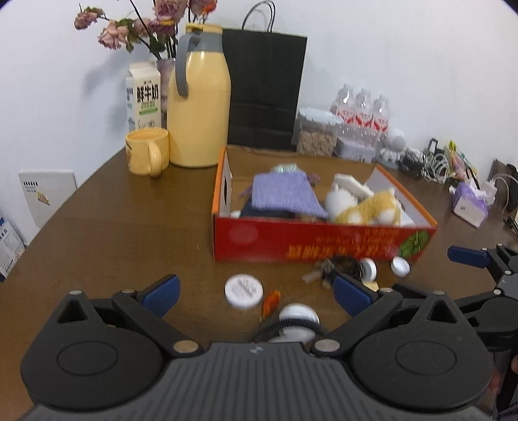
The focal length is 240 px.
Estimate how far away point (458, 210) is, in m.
0.488
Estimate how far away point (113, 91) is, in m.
0.607
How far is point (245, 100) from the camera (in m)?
0.565
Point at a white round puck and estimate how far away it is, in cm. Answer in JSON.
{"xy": [243, 290], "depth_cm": 25.1}
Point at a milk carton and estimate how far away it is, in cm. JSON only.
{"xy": [142, 82], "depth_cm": 45.7}
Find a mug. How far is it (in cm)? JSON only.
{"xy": [146, 145], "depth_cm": 41.8}
